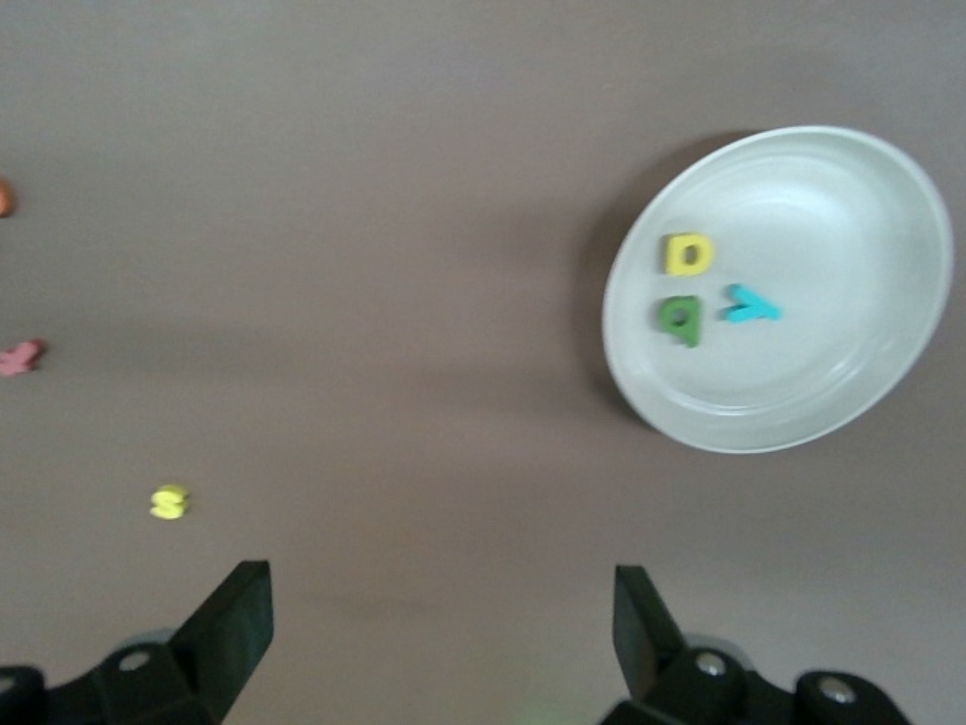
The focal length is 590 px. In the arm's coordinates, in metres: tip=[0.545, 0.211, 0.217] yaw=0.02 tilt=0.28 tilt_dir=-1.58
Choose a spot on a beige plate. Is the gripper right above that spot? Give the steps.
Beige plate: at (876, 378)
Where the gripper would land: (467, 323)
Error right in the image ≈ 0.256 m
Error up in the image ≈ -0.033 m
Image right, in the arm's axes = (cos(yaw), sin(yaw)) = (cos(0.02), sin(0.02)) = (1.000, 0.020)
Image up, in the arm's axes = (-sin(yaw), cos(yaw)) = (-0.020, 1.000)
Move = error right * image right + error up * image up = 0.256 * (1.000, 0.020) + (-0.033) * (-0.020, 1.000) = (0.257, -0.028) m
New position = tip + move = (0.545, 0.211) + (0.257, -0.028) = (0.802, 0.183) m
Length of the move = sqrt(0.257^2 + (-0.028)^2) = 0.259 m
Lined up (within 0.02 m)? 0.259 >= 0.02, so no
